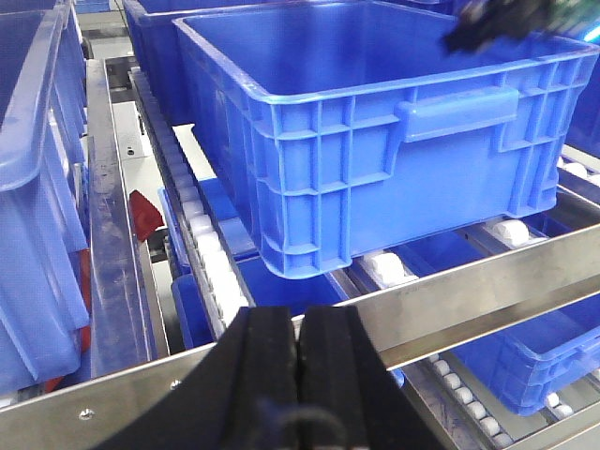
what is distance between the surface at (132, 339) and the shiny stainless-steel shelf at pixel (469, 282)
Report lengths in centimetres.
About 27.4cm
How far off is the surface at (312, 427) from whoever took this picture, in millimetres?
About 73mm
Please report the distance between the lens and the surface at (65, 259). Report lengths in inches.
About 12.1in
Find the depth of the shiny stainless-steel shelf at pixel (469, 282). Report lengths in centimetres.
About 39.5cm
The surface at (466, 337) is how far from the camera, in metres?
About 0.437m
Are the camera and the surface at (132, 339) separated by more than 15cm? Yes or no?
Yes
